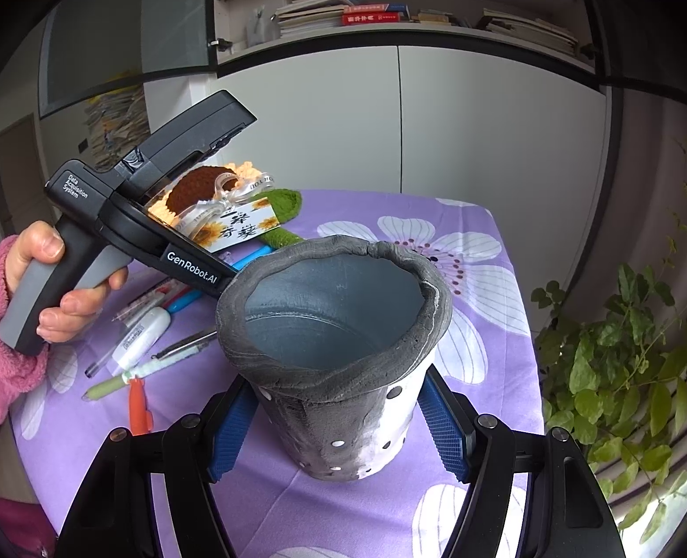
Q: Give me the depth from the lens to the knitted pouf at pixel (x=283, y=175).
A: I'd need a view that shows the knitted pouf, and this one doesn't.
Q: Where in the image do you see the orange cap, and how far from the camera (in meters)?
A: (x=138, y=408), 0.130 m
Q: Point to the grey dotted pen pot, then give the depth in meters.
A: (x=337, y=346), 0.123 m
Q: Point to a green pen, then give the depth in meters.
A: (x=122, y=383), 0.149 m
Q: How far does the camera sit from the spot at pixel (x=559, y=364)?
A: 0.331 m
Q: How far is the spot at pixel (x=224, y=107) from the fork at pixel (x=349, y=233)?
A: There isn't a fork in this view.
